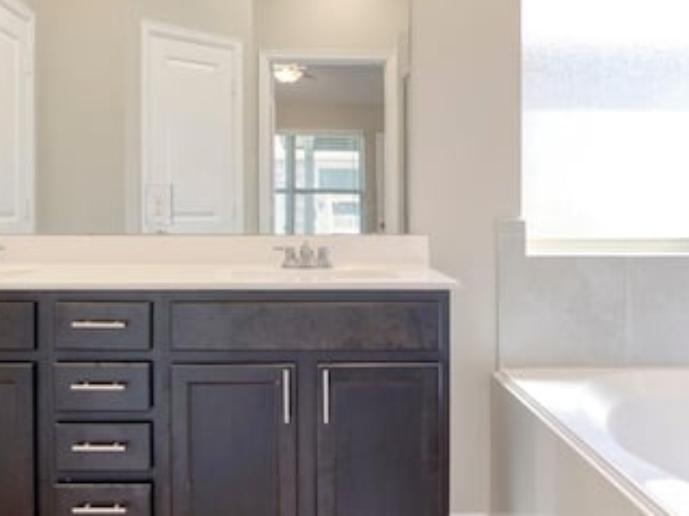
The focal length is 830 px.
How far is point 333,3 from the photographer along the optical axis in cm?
279

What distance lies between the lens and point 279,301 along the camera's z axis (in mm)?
2255

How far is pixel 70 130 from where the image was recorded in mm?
2781

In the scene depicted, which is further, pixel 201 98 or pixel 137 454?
pixel 201 98

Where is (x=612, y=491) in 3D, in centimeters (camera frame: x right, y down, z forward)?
(55, 48, 177)

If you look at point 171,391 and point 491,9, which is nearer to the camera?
point 171,391

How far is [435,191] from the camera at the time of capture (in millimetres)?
2833

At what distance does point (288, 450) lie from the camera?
2.25m

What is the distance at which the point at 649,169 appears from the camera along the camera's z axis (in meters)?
3.05

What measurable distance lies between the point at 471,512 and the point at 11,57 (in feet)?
7.18

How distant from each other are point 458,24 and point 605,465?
157 cm

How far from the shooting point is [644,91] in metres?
3.03

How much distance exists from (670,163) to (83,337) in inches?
83.3

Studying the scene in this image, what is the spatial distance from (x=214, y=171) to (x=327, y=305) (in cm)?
79

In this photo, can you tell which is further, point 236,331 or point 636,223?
point 636,223

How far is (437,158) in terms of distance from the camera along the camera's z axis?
283cm

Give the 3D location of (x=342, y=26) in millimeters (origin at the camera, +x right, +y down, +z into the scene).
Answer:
(-8, -784, 2800)

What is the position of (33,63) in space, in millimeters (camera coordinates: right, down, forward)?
(-1053, -658, 2769)

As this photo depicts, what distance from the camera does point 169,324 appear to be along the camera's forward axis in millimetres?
2244

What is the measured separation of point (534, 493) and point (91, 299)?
1318 millimetres

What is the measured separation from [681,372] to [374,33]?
1513 mm
